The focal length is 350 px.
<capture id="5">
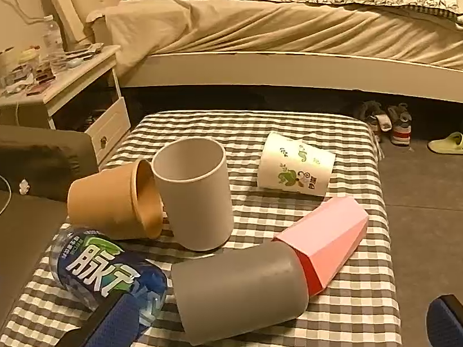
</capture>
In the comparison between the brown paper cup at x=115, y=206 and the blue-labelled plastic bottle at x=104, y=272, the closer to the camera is the blue-labelled plastic bottle.
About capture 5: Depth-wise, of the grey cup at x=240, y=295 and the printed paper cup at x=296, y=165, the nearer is the grey cup.
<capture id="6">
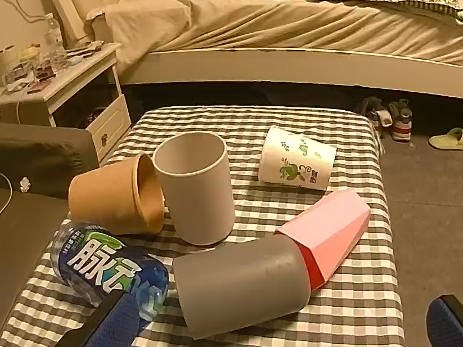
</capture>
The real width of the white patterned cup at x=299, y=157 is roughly 8.2 cm.
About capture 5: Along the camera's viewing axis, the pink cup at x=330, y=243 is 29.6 cm out.
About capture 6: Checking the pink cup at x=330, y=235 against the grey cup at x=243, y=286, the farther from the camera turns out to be the pink cup.
